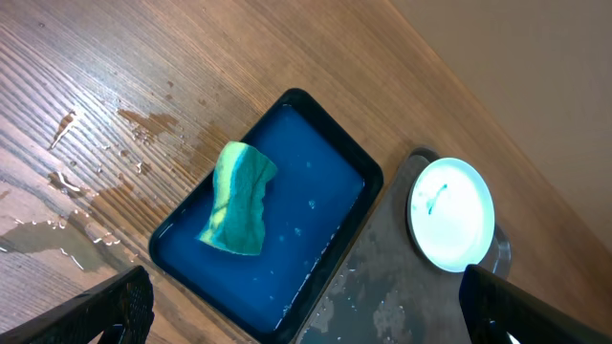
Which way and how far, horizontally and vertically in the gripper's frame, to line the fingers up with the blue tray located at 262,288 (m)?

Aligning the claw with the blue tray located at 262,288 in the gripper's own frame takes 0.052 meters to the left and 0.214 meters down.

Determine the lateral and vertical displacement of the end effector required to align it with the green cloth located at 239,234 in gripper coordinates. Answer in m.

Go 0.070 meters to the left and 0.131 meters down.

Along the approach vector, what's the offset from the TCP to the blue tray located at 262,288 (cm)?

20.0 centimeters ahead.

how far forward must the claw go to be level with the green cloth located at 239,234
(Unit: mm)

Around 194 millimeters forward.

